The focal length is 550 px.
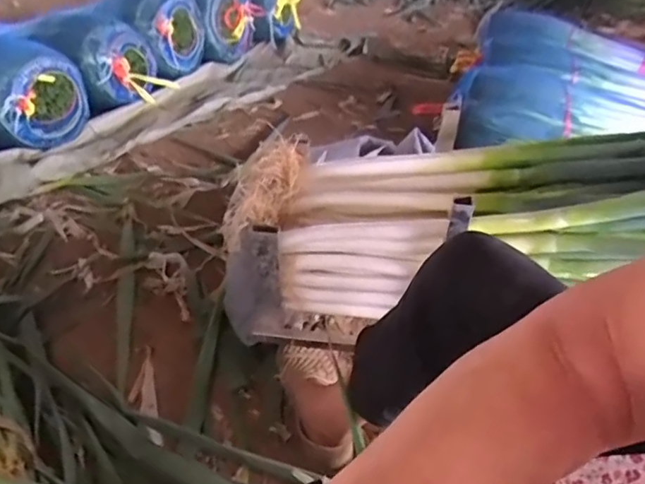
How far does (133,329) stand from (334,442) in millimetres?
482

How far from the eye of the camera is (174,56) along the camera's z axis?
1.940m

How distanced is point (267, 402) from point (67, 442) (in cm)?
32.1

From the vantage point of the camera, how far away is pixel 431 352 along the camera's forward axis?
1.981 ft

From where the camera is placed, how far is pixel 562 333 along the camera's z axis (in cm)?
28.1

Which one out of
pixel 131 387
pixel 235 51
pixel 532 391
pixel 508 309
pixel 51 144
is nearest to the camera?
pixel 532 391

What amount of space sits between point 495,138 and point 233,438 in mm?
1211

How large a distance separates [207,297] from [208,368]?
0.190m

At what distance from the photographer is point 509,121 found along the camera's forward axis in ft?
5.317

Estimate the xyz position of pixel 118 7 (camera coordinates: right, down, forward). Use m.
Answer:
(-0.650, -0.746, 1.762)

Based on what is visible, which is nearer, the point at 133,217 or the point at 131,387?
the point at 131,387

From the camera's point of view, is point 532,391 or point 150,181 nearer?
point 532,391

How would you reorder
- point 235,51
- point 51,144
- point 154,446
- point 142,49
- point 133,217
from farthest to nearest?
1. point 235,51
2. point 142,49
3. point 51,144
4. point 133,217
5. point 154,446

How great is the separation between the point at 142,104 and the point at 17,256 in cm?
75.3

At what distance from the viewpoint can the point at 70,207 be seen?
1376 mm

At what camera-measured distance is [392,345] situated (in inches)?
25.91

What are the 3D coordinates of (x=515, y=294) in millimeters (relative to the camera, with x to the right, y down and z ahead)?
(182, 50, 520)

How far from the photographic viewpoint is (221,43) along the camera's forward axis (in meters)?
2.166

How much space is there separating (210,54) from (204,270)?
4.050ft

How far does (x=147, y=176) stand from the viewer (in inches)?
58.35

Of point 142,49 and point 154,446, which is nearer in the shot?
point 154,446

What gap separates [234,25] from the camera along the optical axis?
2.183 m

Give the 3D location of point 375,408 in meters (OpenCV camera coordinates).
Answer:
(0.071, 0.224, 0.732)
